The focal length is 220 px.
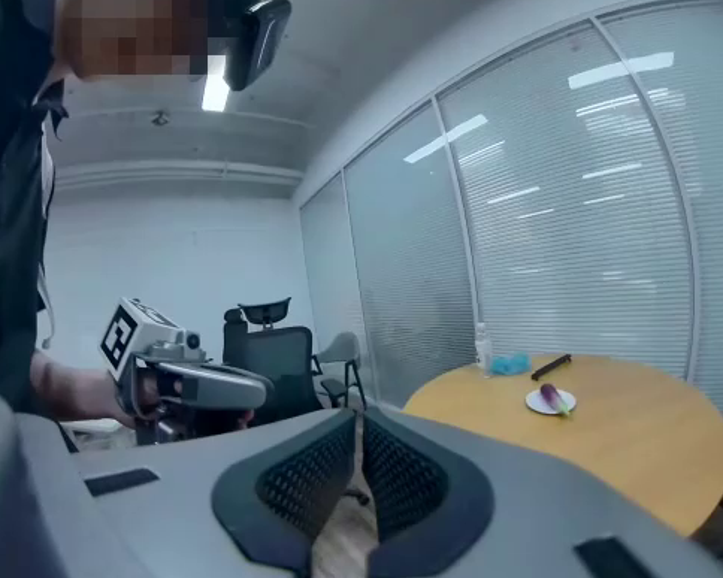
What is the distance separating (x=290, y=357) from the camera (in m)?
1.35

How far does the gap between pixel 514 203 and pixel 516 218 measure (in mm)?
80

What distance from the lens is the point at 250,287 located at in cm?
268.9

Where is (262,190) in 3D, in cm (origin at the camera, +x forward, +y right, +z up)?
(288.7, -138.0, 138.3)

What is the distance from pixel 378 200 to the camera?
5.974ft

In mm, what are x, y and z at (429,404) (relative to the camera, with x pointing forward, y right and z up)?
(733, 244, -411)

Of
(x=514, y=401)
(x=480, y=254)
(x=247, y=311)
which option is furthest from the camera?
(x=247, y=311)

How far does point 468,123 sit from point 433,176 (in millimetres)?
405

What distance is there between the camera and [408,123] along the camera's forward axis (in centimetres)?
147.3

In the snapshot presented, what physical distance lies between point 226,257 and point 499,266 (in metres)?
2.86

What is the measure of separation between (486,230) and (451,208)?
271 mm

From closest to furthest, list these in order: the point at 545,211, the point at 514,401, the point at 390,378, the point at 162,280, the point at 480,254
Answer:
the point at 514,401
the point at 545,211
the point at 480,254
the point at 390,378
the point at 162,280

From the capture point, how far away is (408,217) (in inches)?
63.21

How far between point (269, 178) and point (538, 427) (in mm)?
3232

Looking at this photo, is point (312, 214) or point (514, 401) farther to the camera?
point (312, 214)

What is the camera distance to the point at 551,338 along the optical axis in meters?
0.93

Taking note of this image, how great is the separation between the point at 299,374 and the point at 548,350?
1.42 m

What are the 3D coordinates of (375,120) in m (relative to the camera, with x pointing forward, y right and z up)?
(1.694, 0.118, 1.449)

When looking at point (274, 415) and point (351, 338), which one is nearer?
point (274, 415)

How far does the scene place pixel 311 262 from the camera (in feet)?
9.49

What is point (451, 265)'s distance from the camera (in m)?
1.37

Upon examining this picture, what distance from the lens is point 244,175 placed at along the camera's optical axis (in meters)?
2.39

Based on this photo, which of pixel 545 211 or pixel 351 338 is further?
pixel 351 338
